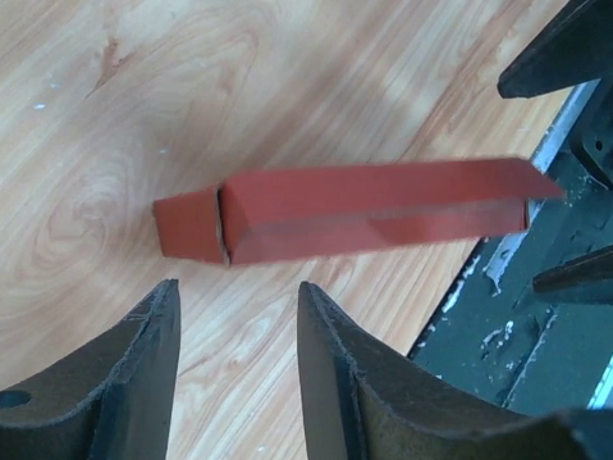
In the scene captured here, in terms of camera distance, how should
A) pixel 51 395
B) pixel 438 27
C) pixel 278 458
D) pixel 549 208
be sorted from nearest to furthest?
pixel 51 395, pixel 278 458, pixel 438 27, pixel 549 208

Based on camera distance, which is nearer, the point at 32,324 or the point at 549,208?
the point at 32,324

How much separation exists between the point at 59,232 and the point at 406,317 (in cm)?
17.6

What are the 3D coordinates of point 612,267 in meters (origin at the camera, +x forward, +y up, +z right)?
(0.159, -0.010, 0.082)

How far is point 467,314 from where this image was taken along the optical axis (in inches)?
12.28

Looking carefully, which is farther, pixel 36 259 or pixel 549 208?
pixel 549 208

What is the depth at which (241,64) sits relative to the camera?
25.9 centimetres

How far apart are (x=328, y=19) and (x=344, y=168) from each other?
0.445 ft

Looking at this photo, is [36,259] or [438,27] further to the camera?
[438,27]

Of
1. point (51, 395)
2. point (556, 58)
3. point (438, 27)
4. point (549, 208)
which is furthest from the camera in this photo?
point (549, 208)

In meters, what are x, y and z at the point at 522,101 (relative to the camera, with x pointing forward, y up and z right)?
(0.343, 0.076, 0.127)

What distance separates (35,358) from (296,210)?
5.08 inches

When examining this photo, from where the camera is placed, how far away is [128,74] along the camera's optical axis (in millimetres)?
233

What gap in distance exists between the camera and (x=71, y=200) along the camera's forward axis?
219mm

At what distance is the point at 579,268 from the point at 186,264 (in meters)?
0.150

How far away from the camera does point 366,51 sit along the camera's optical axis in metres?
0.293

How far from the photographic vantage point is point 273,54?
0.267m

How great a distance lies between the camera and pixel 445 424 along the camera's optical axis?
6.4cm

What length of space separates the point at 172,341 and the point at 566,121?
31.6 centimetres

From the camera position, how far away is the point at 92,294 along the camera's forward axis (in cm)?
22.1

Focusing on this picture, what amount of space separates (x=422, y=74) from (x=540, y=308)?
150mm

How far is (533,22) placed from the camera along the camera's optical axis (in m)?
0.351

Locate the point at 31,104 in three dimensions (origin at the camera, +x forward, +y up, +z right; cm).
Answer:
(21.4, 5.1, -11.2)
